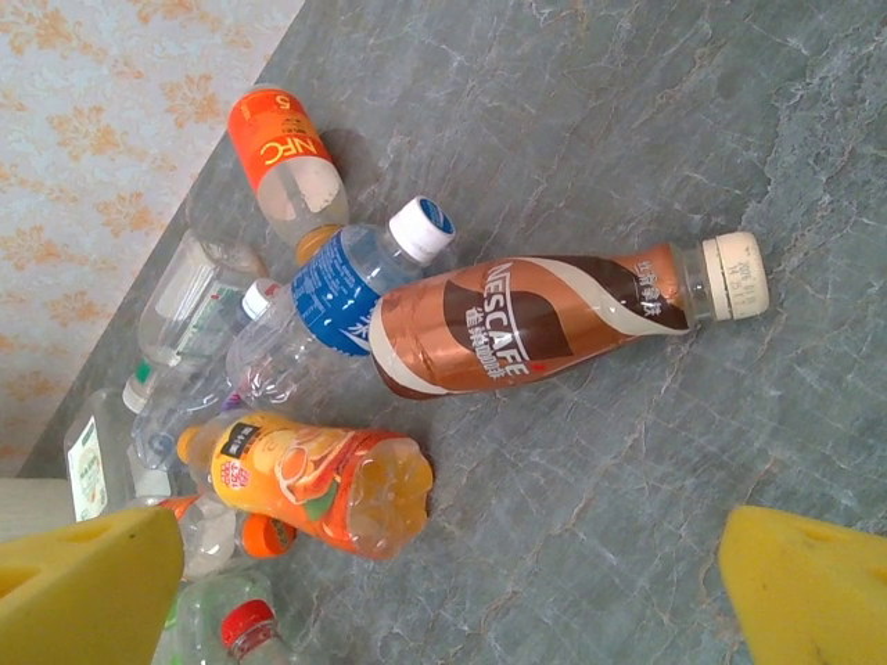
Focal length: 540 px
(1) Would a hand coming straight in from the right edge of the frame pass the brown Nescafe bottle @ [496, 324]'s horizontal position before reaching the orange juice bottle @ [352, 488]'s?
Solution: Yes
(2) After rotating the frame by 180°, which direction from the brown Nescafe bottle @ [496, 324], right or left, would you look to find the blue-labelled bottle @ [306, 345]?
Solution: Right
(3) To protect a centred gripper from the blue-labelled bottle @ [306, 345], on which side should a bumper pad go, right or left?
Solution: Left
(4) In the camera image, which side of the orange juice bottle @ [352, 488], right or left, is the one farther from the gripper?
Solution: Left
